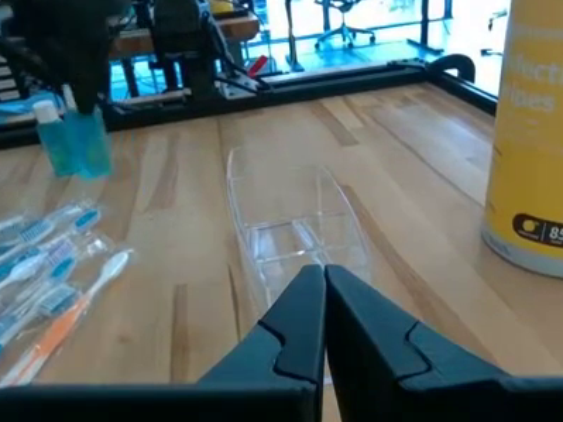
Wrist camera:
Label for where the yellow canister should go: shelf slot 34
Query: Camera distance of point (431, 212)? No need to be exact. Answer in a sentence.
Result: From where the picture was taken, point (431, 212) is about 40 centimetres away.
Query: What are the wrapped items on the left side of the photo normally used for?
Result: Brushing teeth
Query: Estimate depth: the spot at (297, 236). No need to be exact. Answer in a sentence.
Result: The camera sees the spot at (297, 236) at a depth of 40 centimetres.
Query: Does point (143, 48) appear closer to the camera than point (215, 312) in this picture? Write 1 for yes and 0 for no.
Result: 0
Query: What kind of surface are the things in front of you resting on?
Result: They are resting on a light wooden tabletop.
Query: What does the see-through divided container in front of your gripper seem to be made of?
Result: Clear plastic
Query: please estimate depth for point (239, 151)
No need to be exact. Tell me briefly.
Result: Point (239, 151) appears at a camera distance of 57 centimetres.
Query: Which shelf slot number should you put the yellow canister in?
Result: Slot 34
